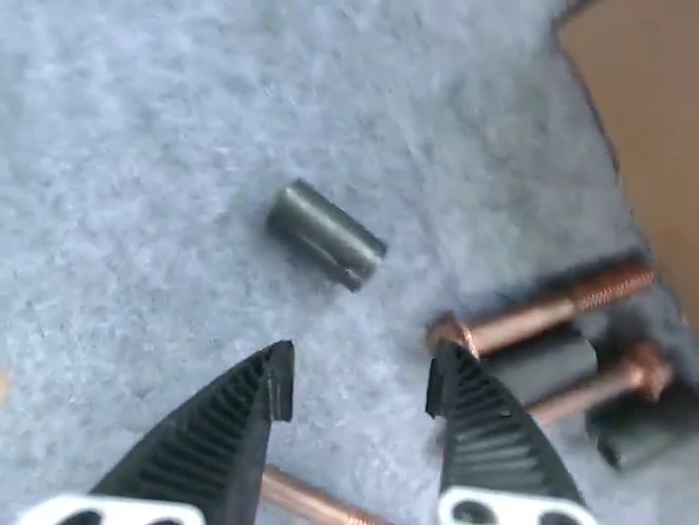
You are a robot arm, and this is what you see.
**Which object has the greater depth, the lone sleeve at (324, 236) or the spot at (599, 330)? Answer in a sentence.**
The spot at (599, 330) is the more distant one.

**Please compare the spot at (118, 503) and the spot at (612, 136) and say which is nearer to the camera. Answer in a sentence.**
The spot at (118, 503) sits closer.

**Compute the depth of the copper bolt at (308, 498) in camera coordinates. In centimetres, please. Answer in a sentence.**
Its depth is about 16 cm.

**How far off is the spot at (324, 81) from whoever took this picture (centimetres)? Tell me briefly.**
Somewhere near 15 cm.

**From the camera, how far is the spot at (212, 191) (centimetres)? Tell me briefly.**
Close to 15 cm.

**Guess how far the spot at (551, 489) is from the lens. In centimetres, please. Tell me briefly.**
About 8 cm.

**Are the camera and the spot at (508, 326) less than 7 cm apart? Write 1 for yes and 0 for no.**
0

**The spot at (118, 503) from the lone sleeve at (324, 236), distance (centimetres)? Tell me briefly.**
Around 8 cm.

